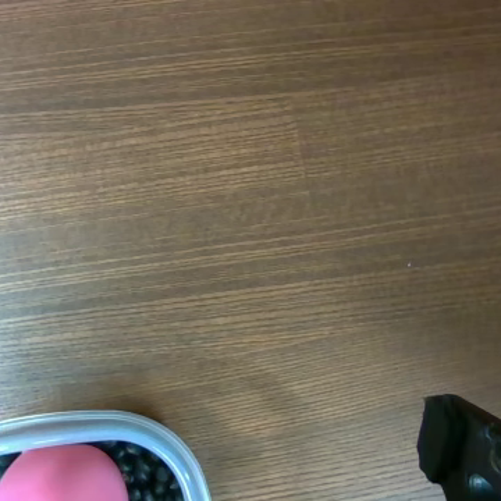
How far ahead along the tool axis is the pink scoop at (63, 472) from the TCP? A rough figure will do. 7cm
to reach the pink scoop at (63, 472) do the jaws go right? No
